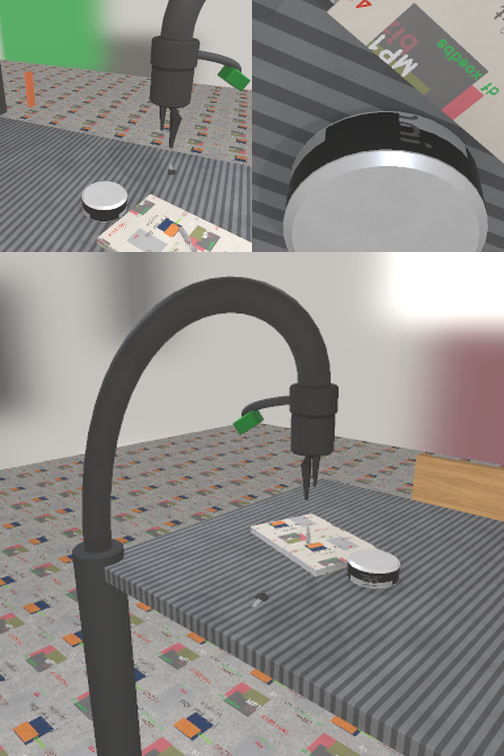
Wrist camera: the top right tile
Question: Find the distance between the can located at (x=385, y=208) and pixel (x=285, y=131). I need it in centimetres. Roughly is fine. Say it as you would aloud.
Answer: six centimetres

Question: Estimate depth: the can located at (x=385, y=208). I need it in centimetres. Roughly is fine. Say it as you would aloud.
Answer: twenty-eight centimetres

Question: Please compare pixel (x=276, y=214) and pixel (x=458, y=212) and say which is nearer to the camera.
Answer: pixel (x=458, y=212)

Question: Which is the far one, pixel (x=285, y=131) or pixel (x=392, y=35)?
Answer: pixel (x=285, y=131)

Question: Camera distance of pixel (x=343, y=68), in centimetres? Roughly is fine. Say it as you would aloud.
Answer: twenty-eight centimetres

